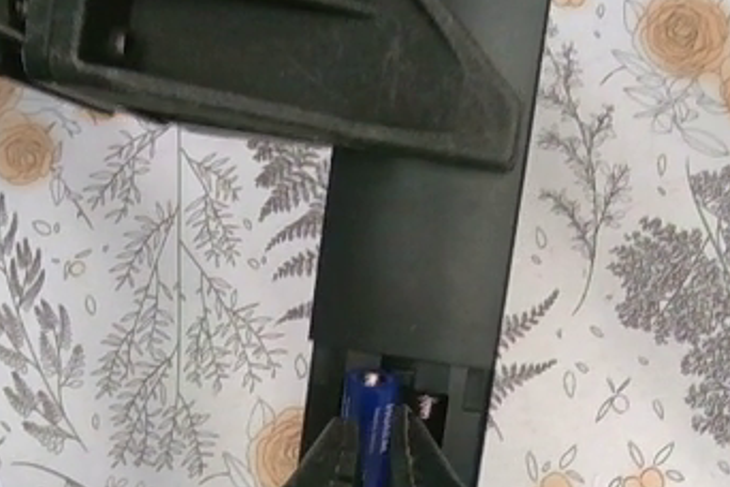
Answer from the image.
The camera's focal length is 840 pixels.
[request] Report the distance the purple-blue battery lies ahead of the fingertips along the gripper's heading.
[reply] approx. 1.2 cm
[request] Estimate the left/right move needed to align the gripper with the purple-blue battery.
[reply] 0.1 cm to the left
